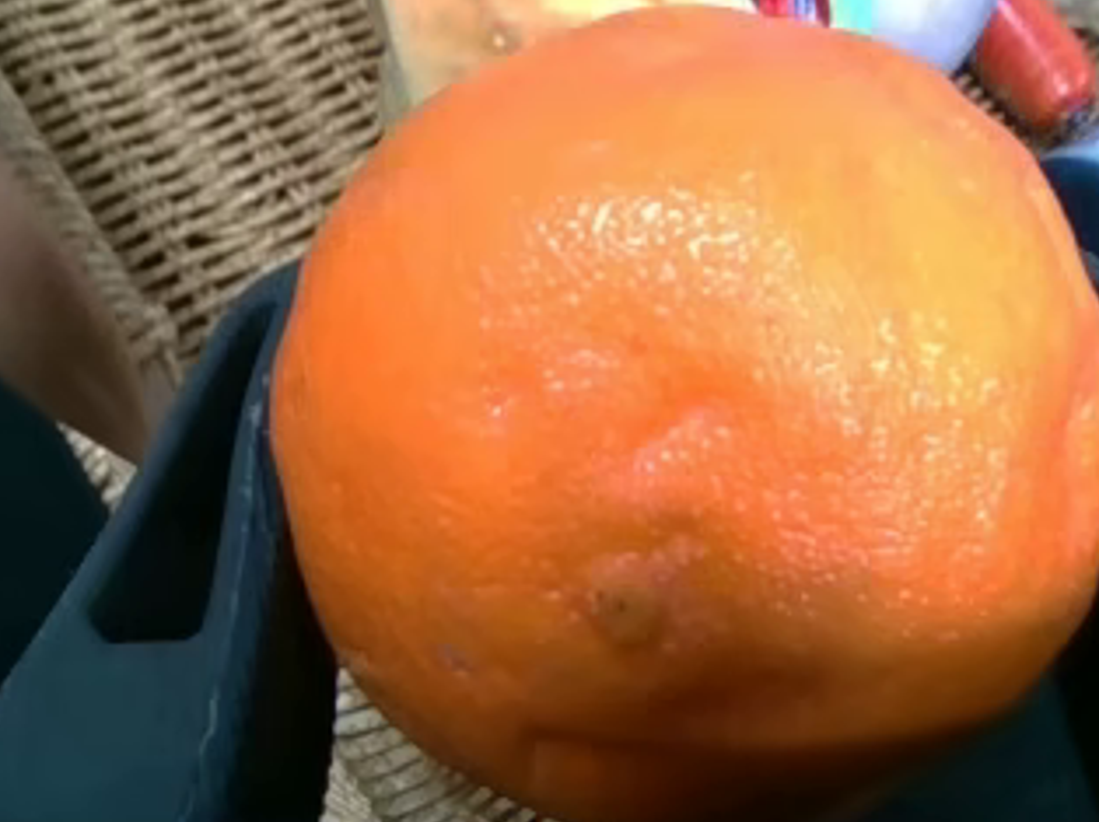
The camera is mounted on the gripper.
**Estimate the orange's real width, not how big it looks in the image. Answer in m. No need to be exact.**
0.06 m

